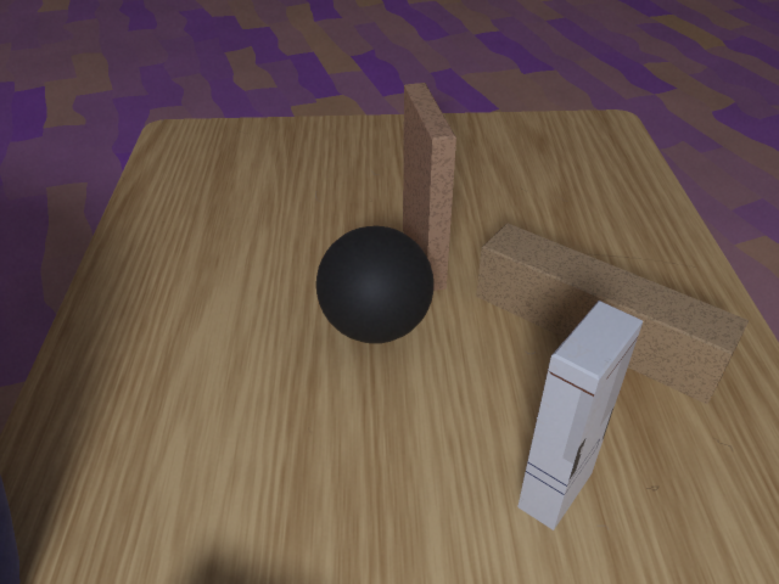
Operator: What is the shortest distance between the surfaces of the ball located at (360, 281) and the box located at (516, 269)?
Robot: 1.1 inches.
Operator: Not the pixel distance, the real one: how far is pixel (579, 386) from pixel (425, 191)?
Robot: 6.0 inches.
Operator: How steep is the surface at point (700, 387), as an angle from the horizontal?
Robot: 90°.
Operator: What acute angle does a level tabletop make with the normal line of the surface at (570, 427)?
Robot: 0°.
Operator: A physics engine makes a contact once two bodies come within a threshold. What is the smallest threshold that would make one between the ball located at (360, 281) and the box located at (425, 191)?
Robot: 0.3 inches.
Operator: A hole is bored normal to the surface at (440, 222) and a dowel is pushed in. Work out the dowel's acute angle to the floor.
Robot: 0°.
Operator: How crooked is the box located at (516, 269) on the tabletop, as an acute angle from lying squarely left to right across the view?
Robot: 37°.
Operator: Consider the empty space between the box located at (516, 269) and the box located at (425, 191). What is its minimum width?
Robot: 0.7 inches.
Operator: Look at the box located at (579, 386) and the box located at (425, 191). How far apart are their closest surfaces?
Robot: 4.4 inches.
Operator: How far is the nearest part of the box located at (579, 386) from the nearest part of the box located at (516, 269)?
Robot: 2.5 inches.
